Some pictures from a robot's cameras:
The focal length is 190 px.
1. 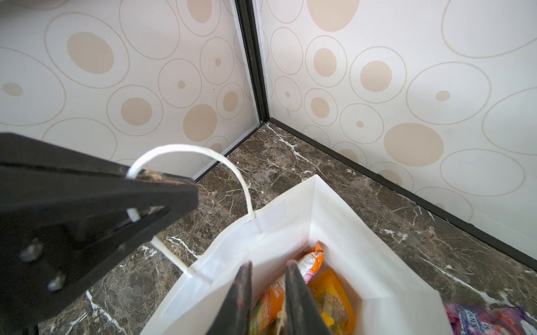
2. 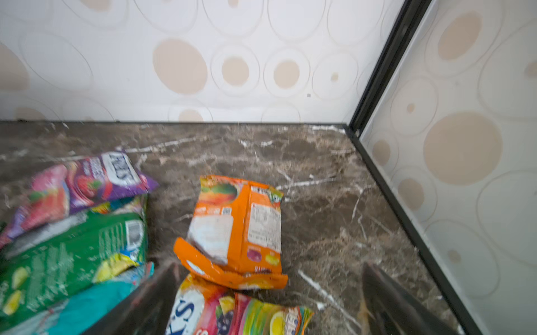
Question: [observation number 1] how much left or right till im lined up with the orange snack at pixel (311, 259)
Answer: 6cm to the right.

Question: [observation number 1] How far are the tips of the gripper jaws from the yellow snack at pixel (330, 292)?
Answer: 25cm.

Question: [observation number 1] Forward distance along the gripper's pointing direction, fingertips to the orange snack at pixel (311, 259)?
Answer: 12cm.

